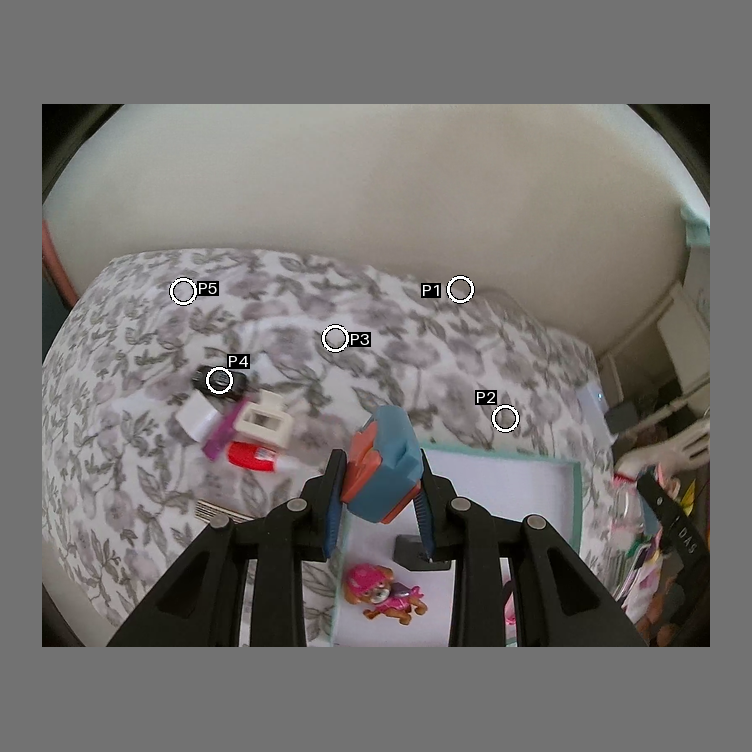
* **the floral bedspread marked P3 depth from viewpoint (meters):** 0.313
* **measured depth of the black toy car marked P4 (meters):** 0.241
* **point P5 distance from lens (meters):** 0.324
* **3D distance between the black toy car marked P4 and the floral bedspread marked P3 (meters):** 0.149
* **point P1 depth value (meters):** 0.425
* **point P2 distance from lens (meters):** 0.300
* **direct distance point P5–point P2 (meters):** 0.540
